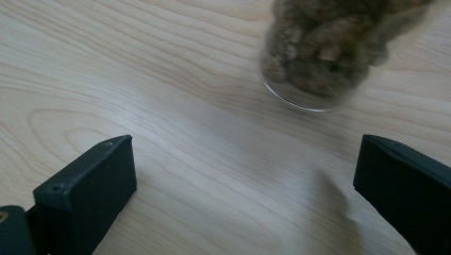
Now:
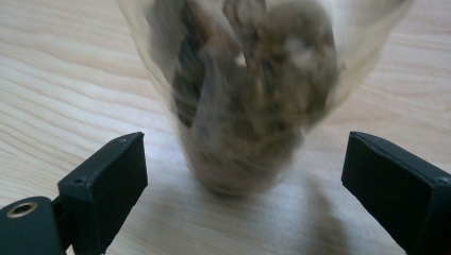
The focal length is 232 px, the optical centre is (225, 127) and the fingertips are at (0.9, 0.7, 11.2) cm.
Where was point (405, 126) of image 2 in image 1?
out of view
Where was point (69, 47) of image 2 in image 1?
out of view
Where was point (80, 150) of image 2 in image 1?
[159, 60]
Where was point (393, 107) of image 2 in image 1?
[443, 64]
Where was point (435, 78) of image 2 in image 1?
out of view
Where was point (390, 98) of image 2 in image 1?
[441, 57]
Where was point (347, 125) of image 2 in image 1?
[403, 73]
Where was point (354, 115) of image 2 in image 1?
[409, 65]
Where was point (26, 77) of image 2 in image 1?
out of view
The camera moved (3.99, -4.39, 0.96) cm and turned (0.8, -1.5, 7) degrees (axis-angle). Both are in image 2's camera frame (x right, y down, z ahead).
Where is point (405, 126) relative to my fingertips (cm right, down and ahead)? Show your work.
Match in image 1: out of view, so can't triangulate
Depth: about 12.9 cm
Right of the camera: about 10.2 cm
Down from the camera: about 0.0 cm
Offset = (right, down, depth) - fingertips = (10.2, 0.0, 12.9) - (0.9, 0.7, 11.2) = (9.3, -0.7, 1.7) cm
If I closed now, would that point be between the fingertips? no
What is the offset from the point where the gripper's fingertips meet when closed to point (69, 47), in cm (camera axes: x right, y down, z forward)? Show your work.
Match in image 1: out of view, so can't triangulate
Depth: about 16.4 cm
Right of the camera = (x - centre x) * depth / focal length = (69 - 225) * 16.4 / 232 = -11.0 cm
Down from the camera = (y - centre y) * depth / focal length = (47 - 127) * 16.4 / 232 = -5.7 cm
Offset = (right, down, depth) - fingertips = (-11.0, -5.7, 16.4) - (0.9, 0.7, 11.2) = (-11.9, -6.4, 5.2) cm
If I closed now, would that point be between the fingertips? no
